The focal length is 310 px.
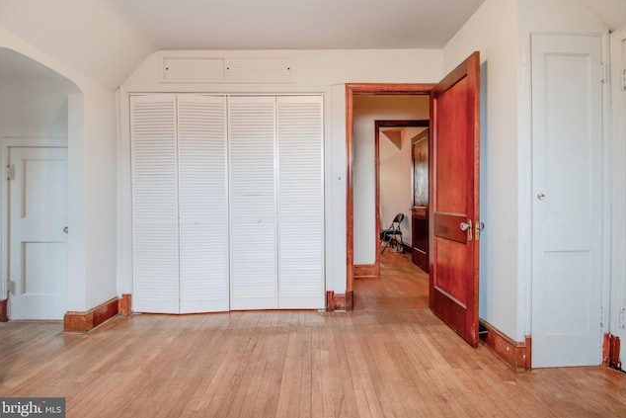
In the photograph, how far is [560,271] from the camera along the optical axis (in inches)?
79.6

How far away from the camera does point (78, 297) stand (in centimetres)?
265

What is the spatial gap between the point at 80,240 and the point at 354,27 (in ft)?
9.60

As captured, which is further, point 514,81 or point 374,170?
point 374,170

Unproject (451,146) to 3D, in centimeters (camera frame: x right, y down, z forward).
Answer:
(113, -51, 256)

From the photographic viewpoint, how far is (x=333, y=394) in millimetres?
1767

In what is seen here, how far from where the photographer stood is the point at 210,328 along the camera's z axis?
2.71 m

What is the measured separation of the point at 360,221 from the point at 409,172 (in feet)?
7.98

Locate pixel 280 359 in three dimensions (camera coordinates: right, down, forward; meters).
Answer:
(-0.22, 1.04, 2.17)

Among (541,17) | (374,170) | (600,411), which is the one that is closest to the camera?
(600,411)

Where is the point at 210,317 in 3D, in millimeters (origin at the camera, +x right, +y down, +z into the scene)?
(-963, 1023, 2955)

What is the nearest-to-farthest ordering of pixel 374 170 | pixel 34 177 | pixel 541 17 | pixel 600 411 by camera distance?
pixel 600 411 → pixel 541 17 → pixel 34 177 → pixel 374 170

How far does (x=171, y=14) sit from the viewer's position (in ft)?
7.96

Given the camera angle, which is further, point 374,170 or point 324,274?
point 374,170

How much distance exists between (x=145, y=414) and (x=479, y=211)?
2.41 m

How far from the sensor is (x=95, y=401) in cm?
172

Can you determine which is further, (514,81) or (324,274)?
(324,274)

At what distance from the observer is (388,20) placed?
100.0 inches

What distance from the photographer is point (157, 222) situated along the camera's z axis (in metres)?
3.02

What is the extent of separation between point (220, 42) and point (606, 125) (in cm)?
302

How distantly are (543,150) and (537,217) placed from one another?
0.43m

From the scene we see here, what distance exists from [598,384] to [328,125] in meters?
2.68

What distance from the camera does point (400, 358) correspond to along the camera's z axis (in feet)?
7.12
